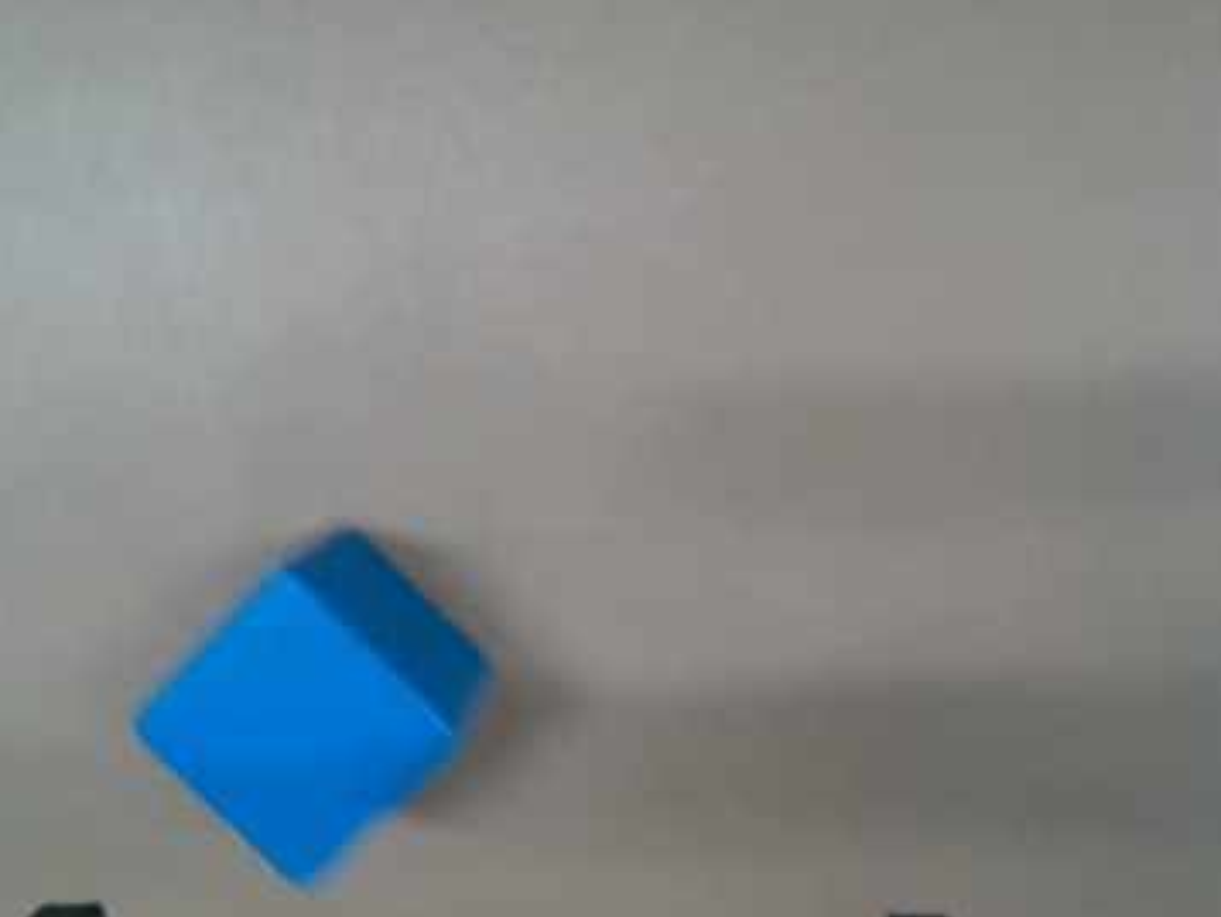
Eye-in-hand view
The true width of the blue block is 6 cm.
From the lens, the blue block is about 26 cm away.
